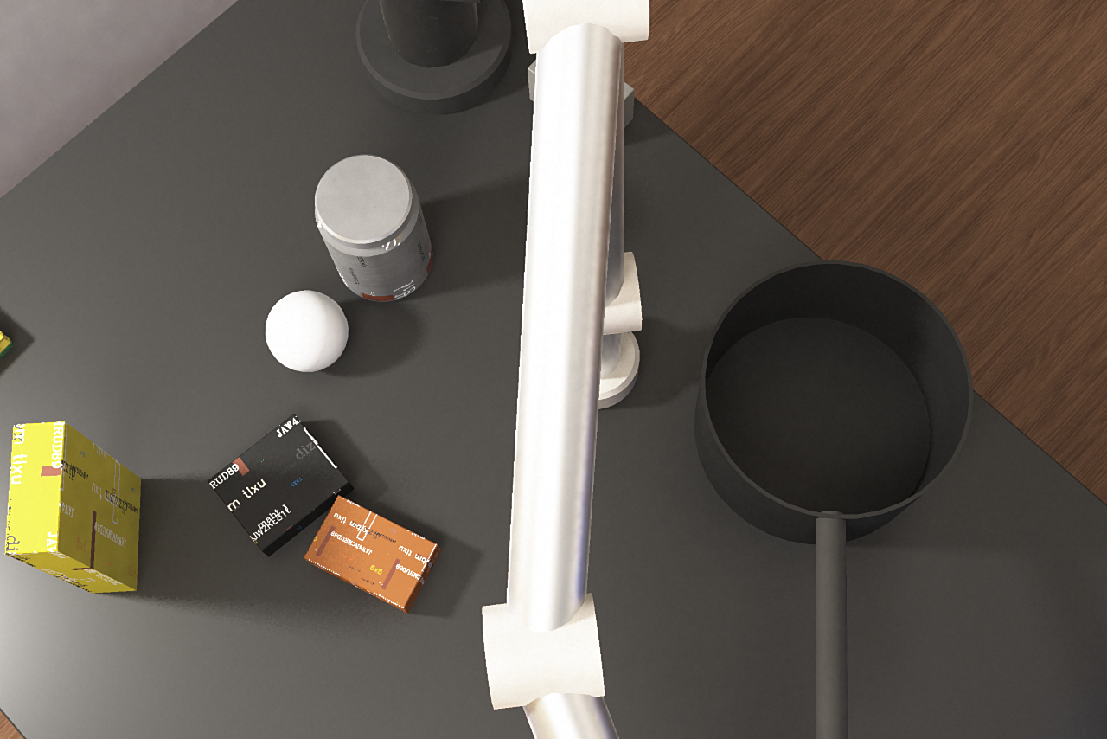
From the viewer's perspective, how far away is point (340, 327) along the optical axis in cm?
112.9

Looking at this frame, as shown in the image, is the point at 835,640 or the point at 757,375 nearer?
the point at 835,640

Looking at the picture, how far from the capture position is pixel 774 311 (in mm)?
1140

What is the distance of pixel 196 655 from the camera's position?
1.099 meters

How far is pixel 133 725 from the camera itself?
3.557ft

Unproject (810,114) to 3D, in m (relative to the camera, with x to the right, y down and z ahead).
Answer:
(0.357, -0.354, 1.942)

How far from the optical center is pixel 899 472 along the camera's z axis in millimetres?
1126

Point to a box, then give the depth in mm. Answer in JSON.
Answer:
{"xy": [280, 485], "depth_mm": 1112}

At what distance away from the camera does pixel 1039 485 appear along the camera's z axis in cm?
112.3

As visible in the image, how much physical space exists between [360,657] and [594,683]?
384 millimetres

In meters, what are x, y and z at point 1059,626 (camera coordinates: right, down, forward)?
(0.394, 0.200, 1.089)

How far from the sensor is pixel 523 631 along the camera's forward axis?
75.7 cm

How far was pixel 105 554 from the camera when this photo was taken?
104.8 cm

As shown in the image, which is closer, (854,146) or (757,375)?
(757,375)

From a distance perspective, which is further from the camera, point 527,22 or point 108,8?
point 108,8

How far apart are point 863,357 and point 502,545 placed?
0.335 meters

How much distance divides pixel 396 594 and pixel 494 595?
0.079 metres

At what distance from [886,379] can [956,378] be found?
95 mm
